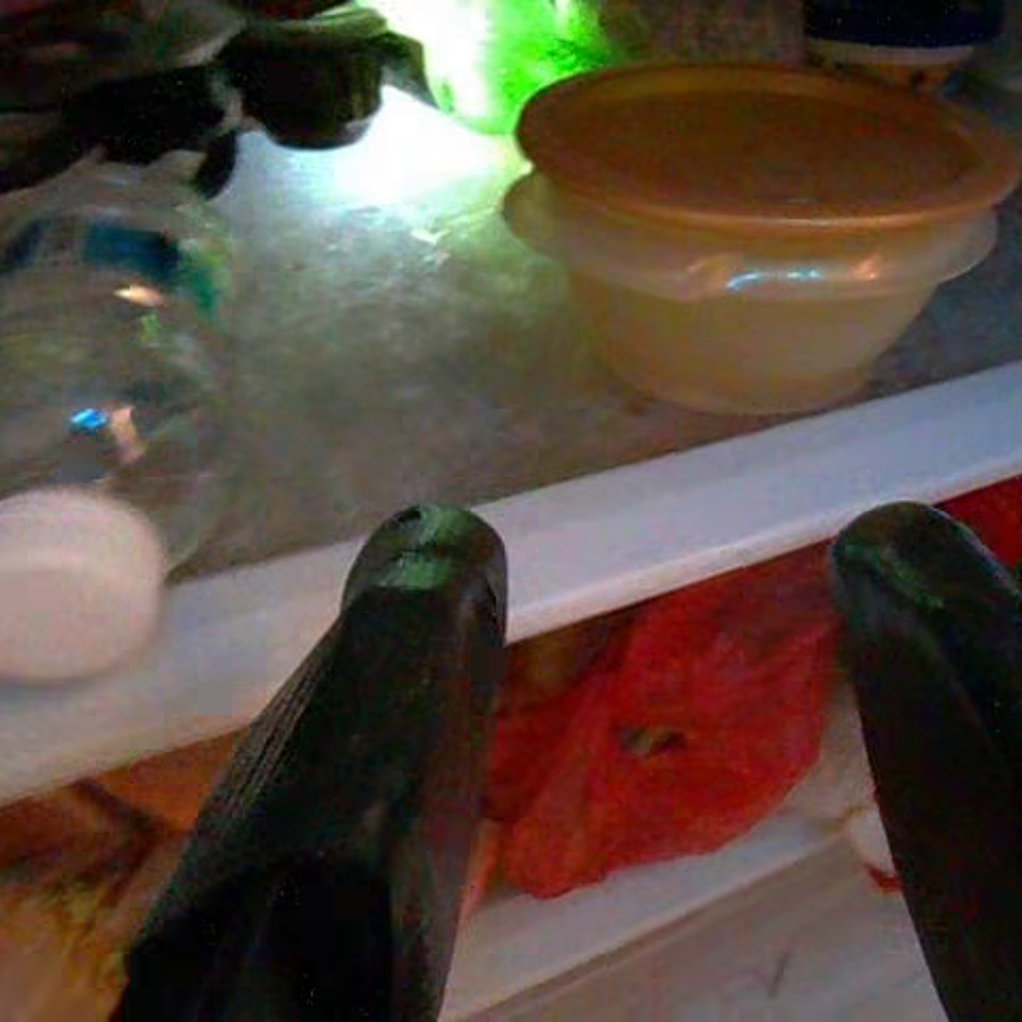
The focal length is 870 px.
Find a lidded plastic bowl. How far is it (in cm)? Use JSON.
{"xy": [746, 226], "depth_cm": 19.6}
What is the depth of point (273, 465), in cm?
19.8
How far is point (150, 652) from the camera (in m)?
0.151
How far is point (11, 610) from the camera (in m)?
0.137
